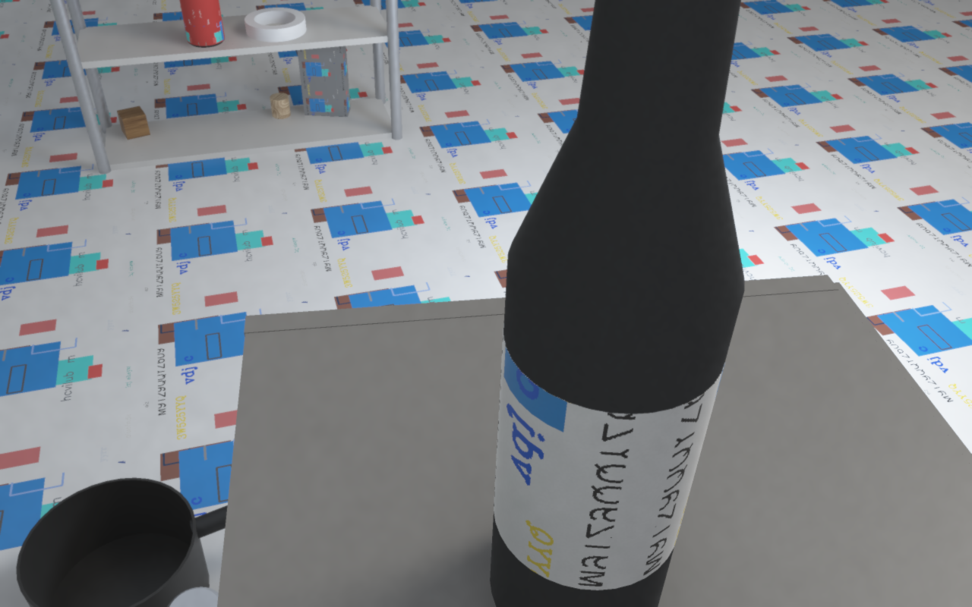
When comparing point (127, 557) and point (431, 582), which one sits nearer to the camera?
point (431, 582)

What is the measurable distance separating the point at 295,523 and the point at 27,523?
32.85 inches

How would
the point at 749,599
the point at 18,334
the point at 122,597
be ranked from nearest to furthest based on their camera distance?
the point at 749,599 < the point at 122,597 < the point at 18,334

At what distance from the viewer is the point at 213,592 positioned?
78.4cm

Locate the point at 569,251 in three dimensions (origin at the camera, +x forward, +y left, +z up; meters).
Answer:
(0.195, -0.019, 0.012)

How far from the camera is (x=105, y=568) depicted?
948 mm

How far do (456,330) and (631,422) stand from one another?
205 millimetres

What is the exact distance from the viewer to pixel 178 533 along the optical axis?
0.97 m

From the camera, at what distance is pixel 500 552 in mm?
276

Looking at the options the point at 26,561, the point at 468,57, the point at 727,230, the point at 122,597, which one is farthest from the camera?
the point at 468,57

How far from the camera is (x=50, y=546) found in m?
0.91

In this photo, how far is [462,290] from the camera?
1.36m

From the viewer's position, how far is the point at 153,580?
93.8cm

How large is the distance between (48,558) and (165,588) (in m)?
0.17

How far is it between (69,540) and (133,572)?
0.248 feet

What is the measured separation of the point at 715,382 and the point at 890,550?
0.15 metres

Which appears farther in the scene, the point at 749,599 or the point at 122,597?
the point at 122,597

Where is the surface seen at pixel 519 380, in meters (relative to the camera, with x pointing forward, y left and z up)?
(0.223, -0.009, -0.020)

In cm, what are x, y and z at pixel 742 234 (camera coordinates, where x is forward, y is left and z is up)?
(151.1, -45.0, 12.1)

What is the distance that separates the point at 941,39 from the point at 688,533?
7.792ft

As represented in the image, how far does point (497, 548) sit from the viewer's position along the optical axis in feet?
0.91

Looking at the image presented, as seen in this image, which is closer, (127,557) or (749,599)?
(749,599)

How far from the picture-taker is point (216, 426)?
1.12 meters
